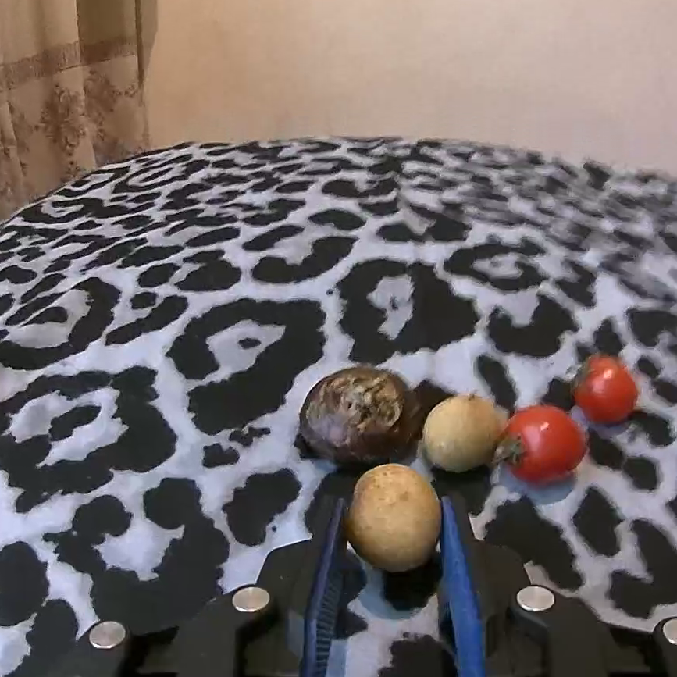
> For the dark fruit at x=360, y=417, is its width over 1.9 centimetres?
Yes
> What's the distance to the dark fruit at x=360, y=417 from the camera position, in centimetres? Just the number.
15.5
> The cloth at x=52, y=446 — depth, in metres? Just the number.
0.154
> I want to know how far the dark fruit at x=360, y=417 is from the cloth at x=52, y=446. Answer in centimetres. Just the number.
12.4
